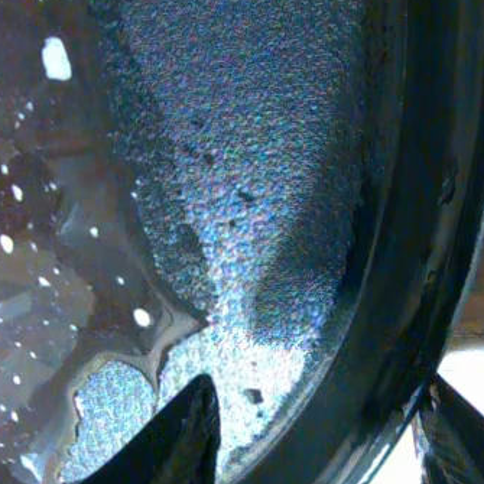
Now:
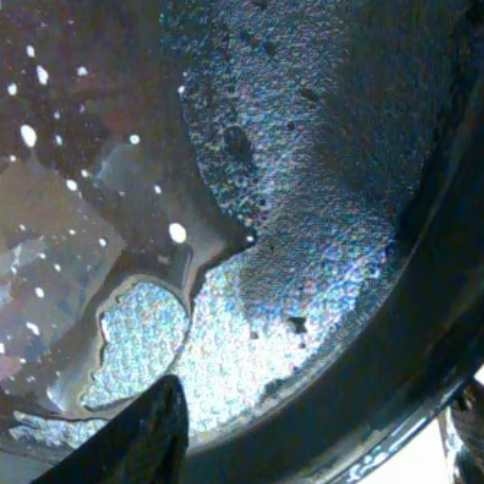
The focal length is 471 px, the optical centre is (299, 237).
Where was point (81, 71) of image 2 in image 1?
[47, 182]
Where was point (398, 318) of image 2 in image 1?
[334, 389]
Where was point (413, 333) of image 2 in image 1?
[347, 402]
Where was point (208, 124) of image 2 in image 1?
[161, 222]
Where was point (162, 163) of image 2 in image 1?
[123, 256]
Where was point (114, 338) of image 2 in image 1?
[88, 415]
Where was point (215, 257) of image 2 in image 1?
[176, 337]
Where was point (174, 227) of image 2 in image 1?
[138, 312]
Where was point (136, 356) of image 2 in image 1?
[109, 430]
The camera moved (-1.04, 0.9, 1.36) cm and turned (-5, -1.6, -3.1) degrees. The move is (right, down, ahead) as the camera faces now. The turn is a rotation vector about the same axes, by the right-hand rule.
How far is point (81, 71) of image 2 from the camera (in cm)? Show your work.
Same point in image 1: (47, 182)
Lens distortion: small
With the camera's turn undone = (47, 182) rotated by (5, 1.6, 3.1) degrees = (64, 128)
Shift in y = 128 - 71 = 57 px
Pixels from centre = 128 - 237 = -109 px
Depth = (focal length × move down - pixels from centre × move ahead) / shift = (471 × 0.9 - (-109) × 1.36) / 57 = (423.9 - (-148.24)) / 57 = 572.14 / 57 = 10.0 cm
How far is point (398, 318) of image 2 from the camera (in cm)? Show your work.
Same point in image 1: (334, 389)
Lens distortion: small
With the camera's turn undone = (334, 389) rotated by (5, 1.6, 3.1) degrees = (339, 347)
Shift in x = 339 - 398 = -59 px
Pixels from centre = 339 - 299 = 40 px
Depth = (focal length × move right - pixels from centre × move ahead) / shift = (471 × (-1.04) - 40 × 1.36) / (-59) = (-489.84 - 54.4) / (-59) = -544.24 / (-59) = 9.2 cm
